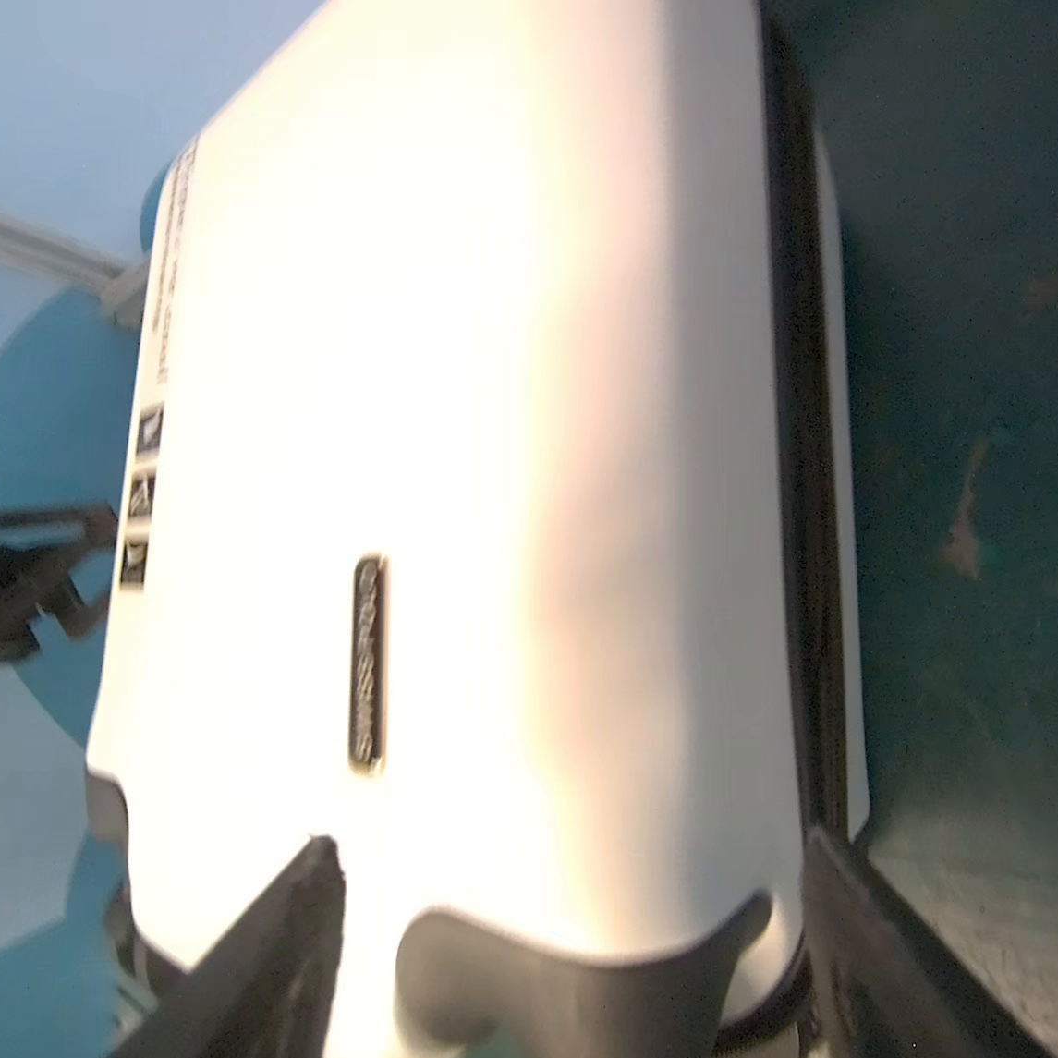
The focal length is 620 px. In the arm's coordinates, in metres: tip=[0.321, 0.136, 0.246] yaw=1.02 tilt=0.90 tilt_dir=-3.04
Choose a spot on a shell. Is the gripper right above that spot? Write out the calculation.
Shell: pixel (483, 432)
Spot straight below the gripper: (702, 804)
Error right in the picture: about -0.042 m
Error up in the picture: about 0.082 m
Picture right, in the arm's axes = (cos(yaw), sin(yaw)) = (cos(1.02), sin(1.02)) = (0.523, 0.852)
Picture up, in the arm's axes = (-sin(yaw), cos(yaw)) = (-0.852, 0.523)
Move = error right * picture right + error up * picture up = -0.042 * (0.523, 0.852) + 0.082 * (-0.852, 0.523) = (-0.092, 0.007) m
New position = tip + move = (0.321, 0.136) + (-0.092, 0.007) = (0.229, 0.143) m
Distance to move = sqrt((-0.092)^2 + 0.007^2) = 0.092 m
Lined up (within 0.02 m)? 0.092 >= 0.02, so no
